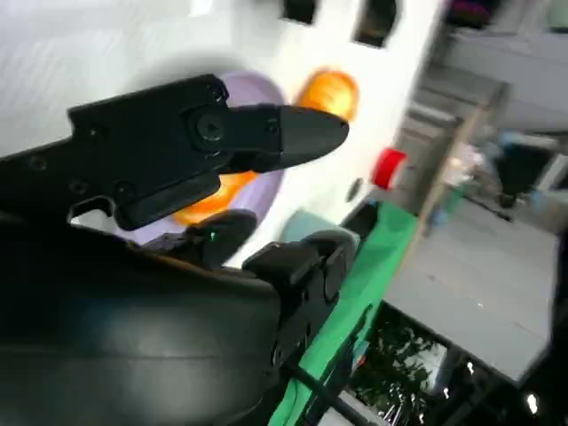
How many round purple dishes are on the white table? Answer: There is one round purple dish on the table.
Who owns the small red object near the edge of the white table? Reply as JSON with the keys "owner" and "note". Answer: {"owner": null, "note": "The photo can't show who owns it."}
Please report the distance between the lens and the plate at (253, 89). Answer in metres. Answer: ~0.29 m
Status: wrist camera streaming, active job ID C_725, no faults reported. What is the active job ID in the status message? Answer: C_725
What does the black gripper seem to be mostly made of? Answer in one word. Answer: Plastic
